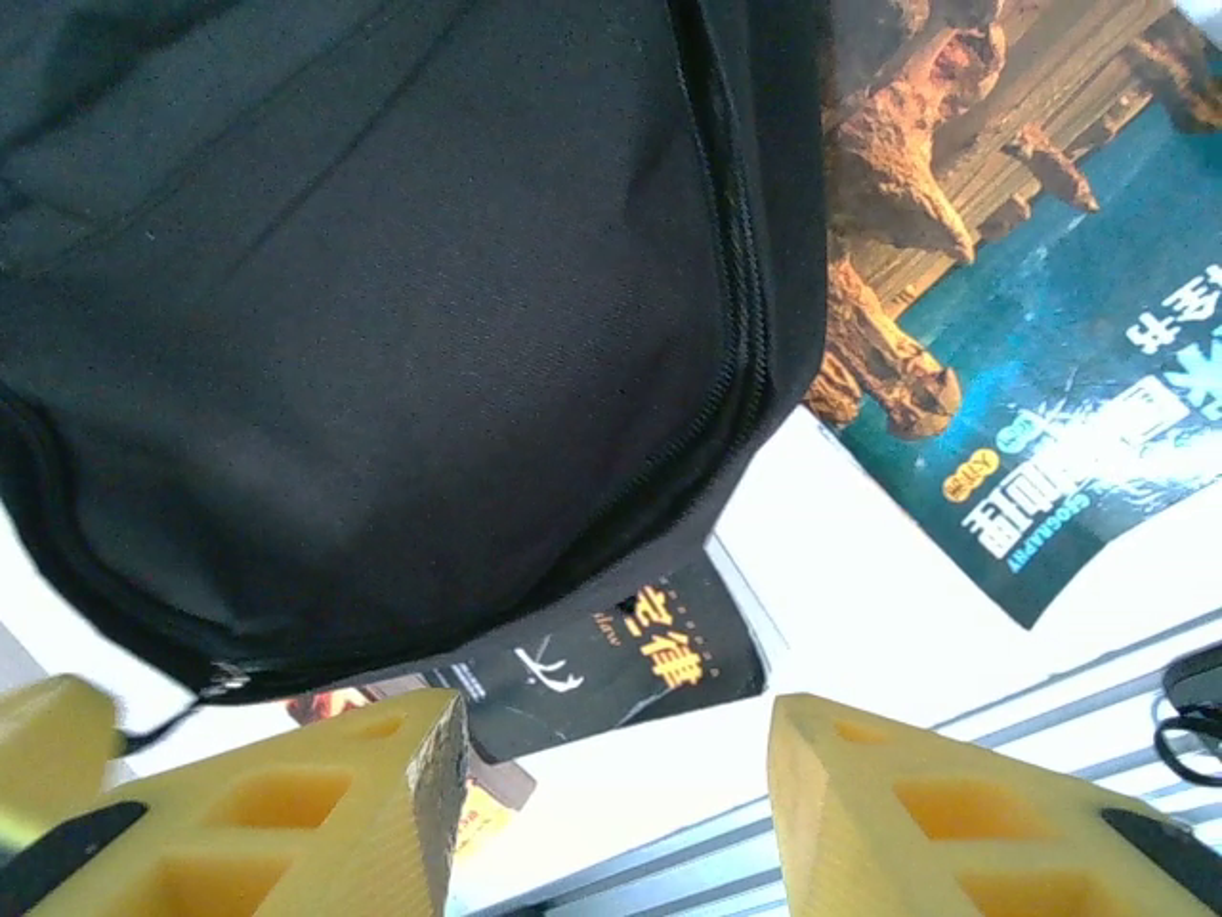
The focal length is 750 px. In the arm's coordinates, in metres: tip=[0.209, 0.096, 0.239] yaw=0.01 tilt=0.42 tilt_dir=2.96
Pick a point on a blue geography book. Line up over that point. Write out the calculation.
Blue geography book: at (1032, 325)
Where the gripper would land: (851, 348)
Error right in the image ≈ 0.057 m
Error up in the image ≈ 0.013 m
Image right, in the arm's axes = (cos(yaw), sin(yaw)) = (cos(0.01), sin(0.01)) = (1.000, 0.010)
Image up, in the arm's axes = (-sin(yaw), cos(yaw)) = (-0.010, 1.000)
Move = error right · image right + error up · image up = 0.057 · (1.000, 0.010) + 0.013 · (-0.010, 1.000) = (0.057, 0.014) m
Goal = tip + move = (0.209, 0.096) + (0.057, 0.014) = (0.266, 0.110) m
Length of the move = √(0.057² + 0.014²) = 0.059 m
Lined up before moving (within 0.02 m)? 0.059 ≥ 0.02, so no
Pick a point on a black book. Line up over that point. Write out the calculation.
Black book: at (611, 652)
Where the gripper would land: (851, 348)
Error right in the image ≈ -0.096 m
Error up in the image ≈ -0.164 m
Image right, in the arm's axes = (cos(yaw), sin(yaw)) = (cos(0.01), sin(0.01)) = (1.000, 0.010)
Image up, in the arm's axes = (-sin(yaw), cos(yaw)) = (-0.010, 1.000)
Move = error right · image right + error up · image up = -0.096 · (1.000, 0.010) + (-0.164) · (-0.010, 1.000) = (-0.094, -0.165) m
Goal = tip + move = (0.209, 0.096) + (-0.094, -0.165) = (0.115, -0.069) m
Length of the move = √((-0.094)² + (-0.165)²) = 0.190 m
Lined up before moving (within 0.02 m)? 0.190 ≥ 0.02, so no
